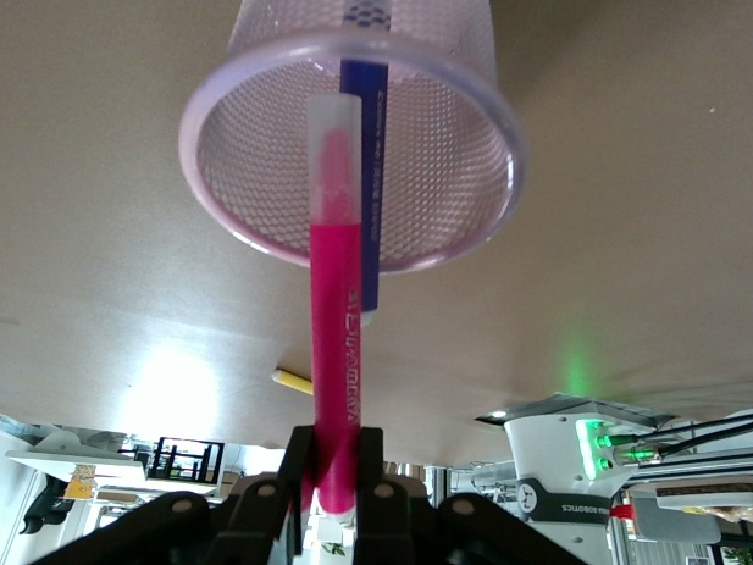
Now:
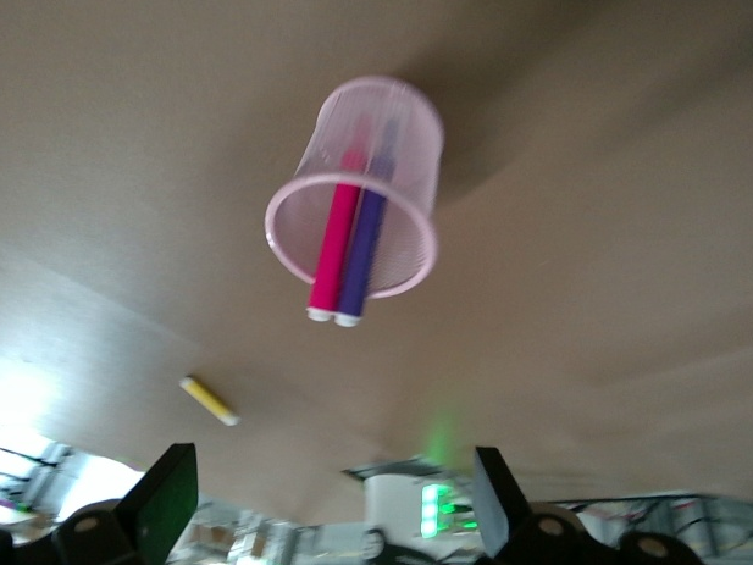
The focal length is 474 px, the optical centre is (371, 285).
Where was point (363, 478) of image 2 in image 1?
[501, 422]
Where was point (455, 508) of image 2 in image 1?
[616, 439]
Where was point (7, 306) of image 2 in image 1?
[80, 346]
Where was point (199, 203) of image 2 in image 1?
[182, 184]
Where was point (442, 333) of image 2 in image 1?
[558, 257]
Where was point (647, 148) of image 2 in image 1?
out of view
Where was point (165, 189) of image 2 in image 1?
[135, 181]
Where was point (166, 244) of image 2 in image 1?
[177, 245]
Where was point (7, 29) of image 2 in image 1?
out of view
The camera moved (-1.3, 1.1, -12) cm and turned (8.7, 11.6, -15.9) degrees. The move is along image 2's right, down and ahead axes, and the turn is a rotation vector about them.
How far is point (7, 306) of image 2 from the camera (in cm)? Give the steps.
Match in image 1: (80, 346)
Lens distortion: small
With the camera's turn undone = (80, 346) rotated by (-8.7, -11.6, 15.9) degrees = (-99, 323)
Disparity in x = -99 - 7 = -106 px
Pixels from centre = -99 - 371 = -470 px
Depth = (focal length * move right - pixels from centre * move ahead) / disparity = (474 * (-1.3) - (-470) * (-12)) / (-106) = (-616.2 - 5640) / (-106) = -6256.2 / (-106) = 59.0 cm
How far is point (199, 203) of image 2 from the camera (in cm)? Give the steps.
Match in image 1: (182, 184)
Lens distortion: small
With the camera's turn undone = (182, 184) rotated by (-8.7, -11.6, 15.9) degrees = (98, 186)
Disparity in x = 98 - 199 = -101 px
Pixels from centre = 98 - 371 = -273 px
Depth = (focal length * move right - pixels from centre * move ahead) / disparity = (474 * (-1.3) - (-273) * (-12)) / (-101) = (-616.2 - 3276) / (-101) = -3892.2 / (-101) = 38.5 cm
